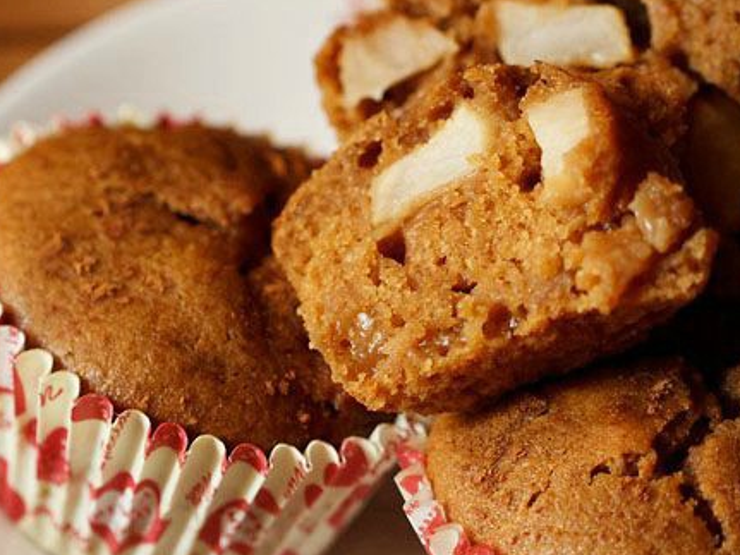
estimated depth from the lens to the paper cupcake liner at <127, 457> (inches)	15
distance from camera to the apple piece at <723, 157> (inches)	15
